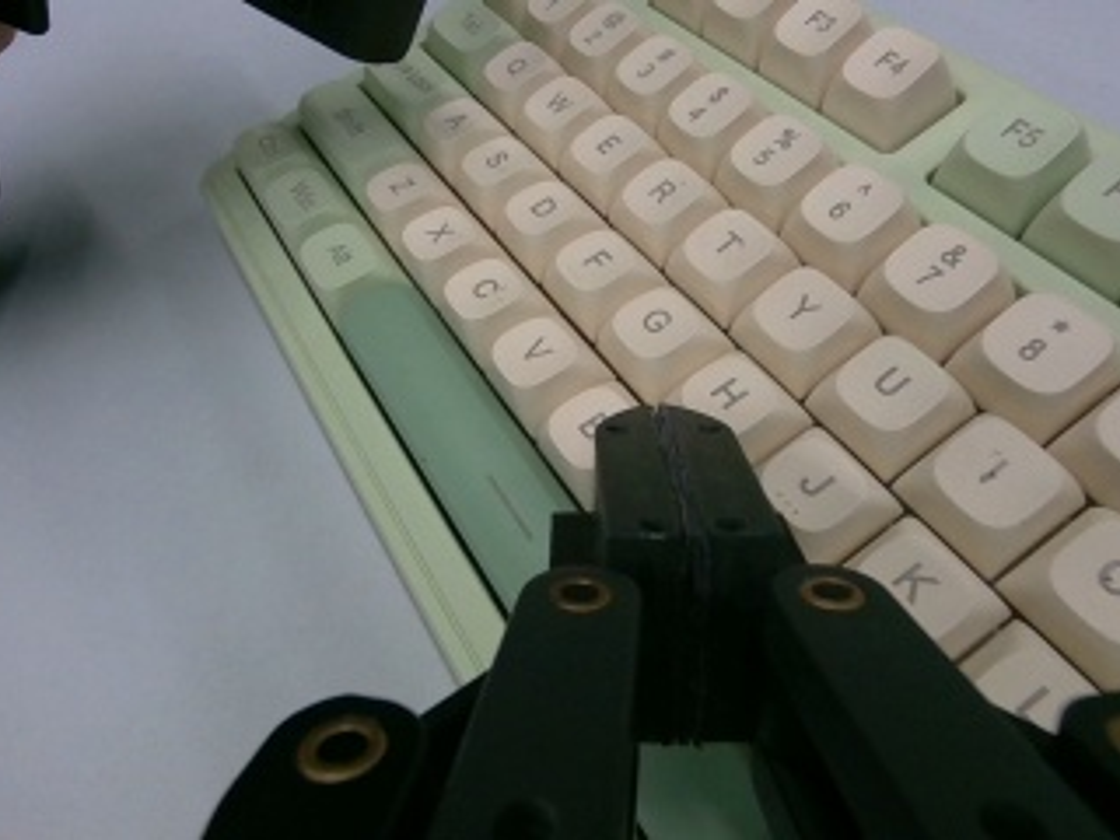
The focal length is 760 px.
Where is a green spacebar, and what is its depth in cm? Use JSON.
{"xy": [491, 481], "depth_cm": 12.1}
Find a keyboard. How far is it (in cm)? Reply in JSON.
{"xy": [722, 208], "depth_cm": 13.9}
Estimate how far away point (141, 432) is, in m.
0.179
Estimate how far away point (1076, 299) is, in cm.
11.5
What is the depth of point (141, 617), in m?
0.153
